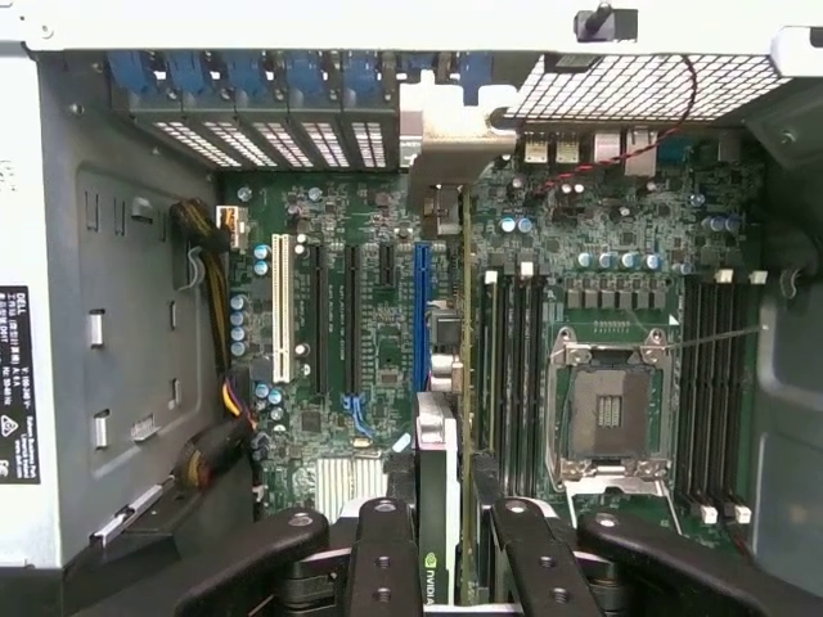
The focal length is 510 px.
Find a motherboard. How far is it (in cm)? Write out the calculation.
Position in the image: (605, 273)
Opposite edges: (231, 330), (753, 345)
Span in the image = √((753 − 231)² + (345 − 330)²) = 522 px
Real span ≈ 31.8 cm
Depth = focal length × real span ÷ span in the image = 510 × 31.8 ÷ 522 = 31.1 cm
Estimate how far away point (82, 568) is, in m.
0.170
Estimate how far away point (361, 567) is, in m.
0.084
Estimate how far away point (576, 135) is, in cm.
28.2
